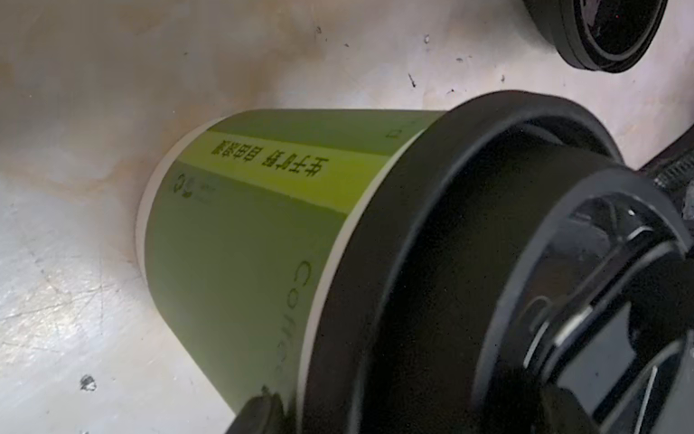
[INFO] the point at (79, 308) range from camera: 6.9 in.
[INFO] closer to viewer the point at (74, 224) vs the point at (430, 355): The point at (430, 355).
[INFO] spatial distance the point at (337, 416) to the point at (79, 308): 4.2 in.
[INFO] Euclidean the point at (430, 355)–the point at (74, 224): 4.5 in.
[INFO] the point at (647, 208) z distance from camera: 4.2 in.
[INFO] Distance (the point at (647, 208), the point at (290, 334)): 2.6 in.
